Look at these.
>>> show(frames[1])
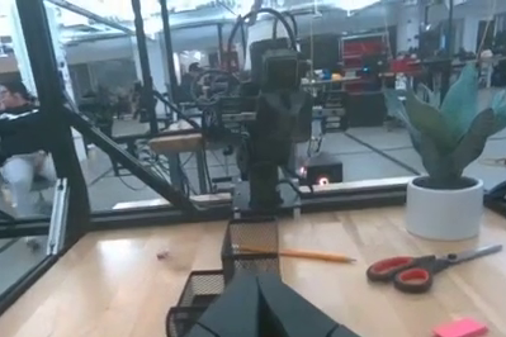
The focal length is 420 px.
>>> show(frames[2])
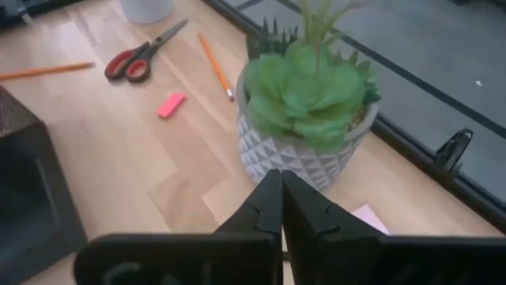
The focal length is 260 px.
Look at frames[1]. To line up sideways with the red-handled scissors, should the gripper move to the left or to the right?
right
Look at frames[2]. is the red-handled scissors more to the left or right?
left
